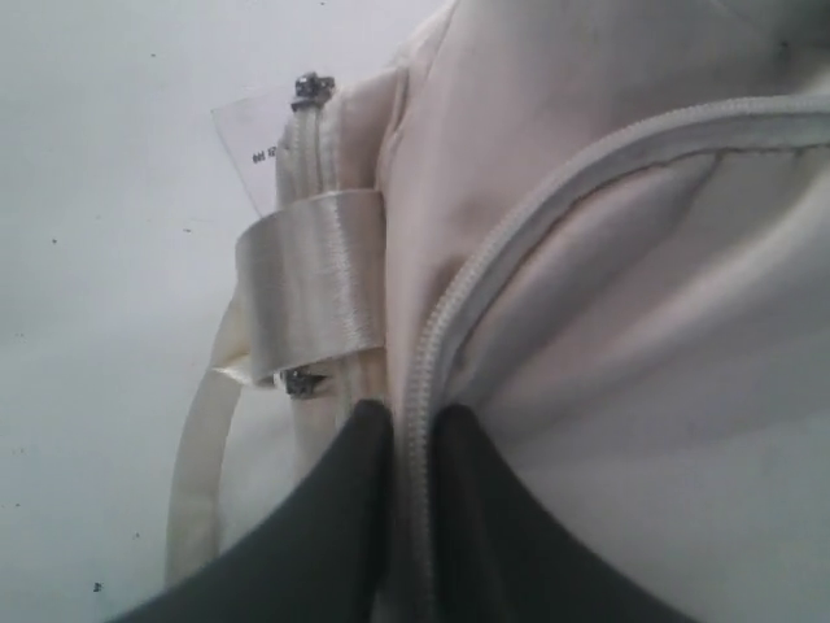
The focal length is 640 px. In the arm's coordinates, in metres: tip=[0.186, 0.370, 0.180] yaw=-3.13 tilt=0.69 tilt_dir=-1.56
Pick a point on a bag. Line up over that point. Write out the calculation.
Bag: pixel (558, 236)
Where the gripper would land: (410, 455)
Error right in the image: about 0.031 m
Error up in the image: about 0.045 m
Image right, in the arm's axes = (cos(yaw), sin(yaw)) = (cos(-3.13), sin(-3.13)) = (-1.000, -0.012)
Image up, in the arm's axes = (-sin(yaw), cos(yaw)) = (0.012, -1.000)
Move = error right * image right + error up * image up = 0.031 * (-1.000, -0.012) + 0.045 * (0.012, -1.000) = (-0.030, -0.045) m
Goal = tip + move = (0.186, 0.370) + (-0.030, -0.045) = (0.156, 0.325) m
Distance to move = sqrt((-0.030)^2 + (-0.045)^2) = 0.054 m
Lined up before the move (within 0.02 m)? 0.054 >= 0.02, so no
